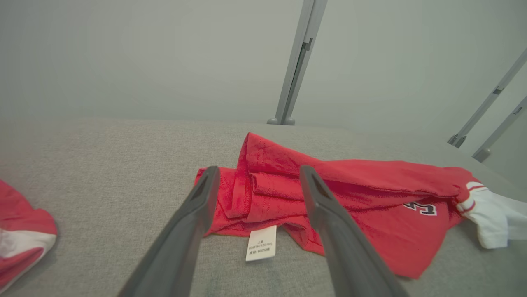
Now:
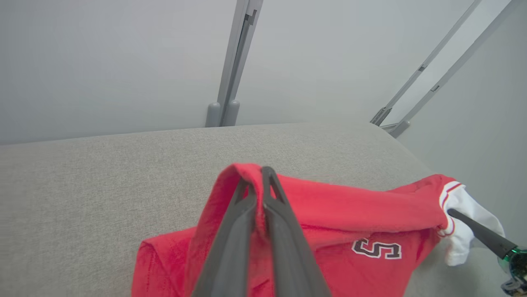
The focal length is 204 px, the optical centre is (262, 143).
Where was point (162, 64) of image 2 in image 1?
[234, 83]
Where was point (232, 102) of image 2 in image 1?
[288, 119]
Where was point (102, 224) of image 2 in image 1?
[186, 157]
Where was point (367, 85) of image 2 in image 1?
[431, 109]
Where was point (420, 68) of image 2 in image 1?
[496, 91]
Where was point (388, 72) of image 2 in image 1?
[455, 95]
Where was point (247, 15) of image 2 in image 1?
[304, 43]
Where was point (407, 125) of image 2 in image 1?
[488, 153]
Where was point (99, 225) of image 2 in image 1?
[184, 157]
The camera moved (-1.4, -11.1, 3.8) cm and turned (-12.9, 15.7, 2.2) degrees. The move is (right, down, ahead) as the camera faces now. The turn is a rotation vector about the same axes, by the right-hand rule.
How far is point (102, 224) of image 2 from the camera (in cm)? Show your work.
Same point in image 1: (186, 157)
Lens distortion: small
Corrected for the turn = (186, 157) rotated by (12.9, -15.7, -2.2) degrees = (112, 114)
Disparity in y = 114 - 224 = -110 px
Pixels from centre = 114 - 143 = -29 px
Depth = (focal length · move down - pixels from centre · move ahead) / disparity = (204 · (-11.1) - (-29) · 3.8) / (-110) = (-2264.4 - (-110.2)) / (-110) = -2154.2 / (-110) = 19.6 cm
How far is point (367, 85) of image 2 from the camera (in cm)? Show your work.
Same point in image 1: (431, 109)
Lens distortion: too large to triangulate
Depth by eye ≈ 92.0 cm
